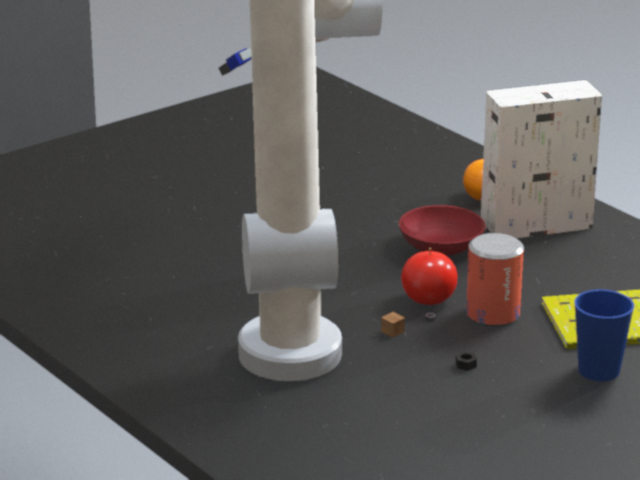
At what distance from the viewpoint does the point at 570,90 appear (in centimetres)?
287.0

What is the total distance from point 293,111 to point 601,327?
48.3 centimetres

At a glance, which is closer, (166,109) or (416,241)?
(416,241)

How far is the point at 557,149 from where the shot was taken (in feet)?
9.43

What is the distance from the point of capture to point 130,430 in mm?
2481

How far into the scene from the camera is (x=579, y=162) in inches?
113.93

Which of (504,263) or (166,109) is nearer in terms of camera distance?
(504,263)

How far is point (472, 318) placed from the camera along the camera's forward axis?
268.9 cm

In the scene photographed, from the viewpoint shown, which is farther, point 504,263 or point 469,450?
point 504,263

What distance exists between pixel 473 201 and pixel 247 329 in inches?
22.77

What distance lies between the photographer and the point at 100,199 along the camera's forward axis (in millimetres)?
3040

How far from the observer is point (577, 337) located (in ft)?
8.35

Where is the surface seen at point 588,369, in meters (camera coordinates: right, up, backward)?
(0.350, -0.169, -2.547)

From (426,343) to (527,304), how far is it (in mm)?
184

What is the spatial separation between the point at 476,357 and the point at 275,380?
268 mm

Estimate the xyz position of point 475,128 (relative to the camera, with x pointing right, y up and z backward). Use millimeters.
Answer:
(444, 318, -5573)

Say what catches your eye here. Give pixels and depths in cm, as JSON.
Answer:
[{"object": "box", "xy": [540, 159], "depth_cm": 287.3}, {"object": "nut", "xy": [466, 361], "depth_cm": 256.9}]

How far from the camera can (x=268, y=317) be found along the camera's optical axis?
2544 mm
